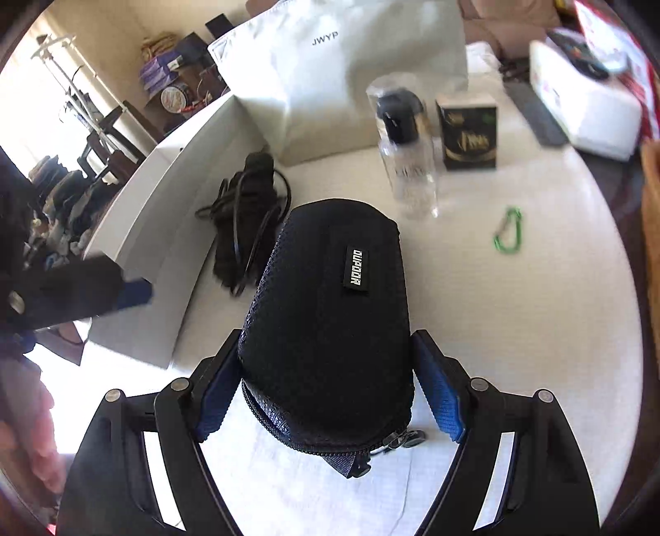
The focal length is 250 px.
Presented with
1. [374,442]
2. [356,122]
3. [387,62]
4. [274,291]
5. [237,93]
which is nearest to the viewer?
[374,442]

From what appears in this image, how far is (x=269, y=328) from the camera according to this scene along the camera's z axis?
0.290 ft

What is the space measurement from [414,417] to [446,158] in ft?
0.653

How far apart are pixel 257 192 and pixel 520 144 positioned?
261mm

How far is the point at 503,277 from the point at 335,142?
0.717 feet

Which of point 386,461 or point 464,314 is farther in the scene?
point 464,314

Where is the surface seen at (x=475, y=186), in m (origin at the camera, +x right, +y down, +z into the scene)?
(0.124, -0.067, 0.181)

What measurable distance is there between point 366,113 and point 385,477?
298 mm

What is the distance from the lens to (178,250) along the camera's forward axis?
219mm

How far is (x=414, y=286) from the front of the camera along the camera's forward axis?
0.163 metres

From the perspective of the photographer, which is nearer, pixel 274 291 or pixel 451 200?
pixel 274 291

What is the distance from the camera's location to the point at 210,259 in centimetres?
26.6

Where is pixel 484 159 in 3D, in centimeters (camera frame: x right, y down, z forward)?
(13.5, -9.2, 17.7)

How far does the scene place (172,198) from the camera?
207mm

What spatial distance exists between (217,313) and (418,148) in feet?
0.703

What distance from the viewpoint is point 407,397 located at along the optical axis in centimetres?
8.4

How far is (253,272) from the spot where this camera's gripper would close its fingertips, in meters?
0.093

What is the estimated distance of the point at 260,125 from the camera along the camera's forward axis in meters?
0.298

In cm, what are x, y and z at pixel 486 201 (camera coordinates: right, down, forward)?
(12.6, -5.2, 17.1)

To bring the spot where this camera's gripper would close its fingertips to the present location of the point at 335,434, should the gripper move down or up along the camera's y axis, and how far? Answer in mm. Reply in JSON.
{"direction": "down", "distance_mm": 20}

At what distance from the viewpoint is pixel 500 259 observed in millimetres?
145

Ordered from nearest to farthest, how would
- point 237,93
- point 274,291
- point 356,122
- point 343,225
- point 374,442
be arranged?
point 374,442, point 274,291, point 343,225, point 356,122, point 237,93

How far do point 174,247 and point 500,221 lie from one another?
28.4 cm

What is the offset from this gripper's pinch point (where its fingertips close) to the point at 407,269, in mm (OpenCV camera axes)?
(54, -34, 43)

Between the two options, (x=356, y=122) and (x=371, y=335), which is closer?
(x=371, y=335)

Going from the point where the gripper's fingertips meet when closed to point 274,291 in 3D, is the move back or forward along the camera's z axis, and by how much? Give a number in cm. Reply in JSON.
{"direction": "back", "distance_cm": 3.2}

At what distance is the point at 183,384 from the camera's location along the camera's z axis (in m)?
0.065
